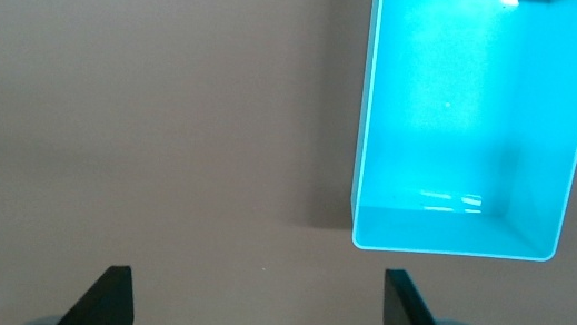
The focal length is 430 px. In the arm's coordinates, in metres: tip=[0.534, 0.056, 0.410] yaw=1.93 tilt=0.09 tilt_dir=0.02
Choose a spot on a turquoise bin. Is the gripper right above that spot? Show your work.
Turquoise bin: at (368, 109)
Spot straight below the gripper: (288, 104)
Error right in the image ≈ 0.089 m
Error up in the image ≈ 0.009 m
Image right, in the arm's axes = (cos(yaw), sin(yaw)) = (cos(1.93), sin(1.93)) = (-0.352, 0.936)
Image up, in the arm's axes = (-sin(yaw), cos(yaw)) = (-0.936, -0.352)
Move = error right * image right + error up * image up = 0.089 * (-0.352, 0.936) + 0.009 * (-0.936, -0.352) = (-0.040, 0.080) m
New position = tip + move = (0.534, 0.056) + (-0.040, 0.080) = (0.494, 0.136) m
Length of the move = sqrt((-0.040)^2 + 0.080^2) = 0.089 m
Lined up (within 0.02 m)? 0.089 >= 0.02, so no
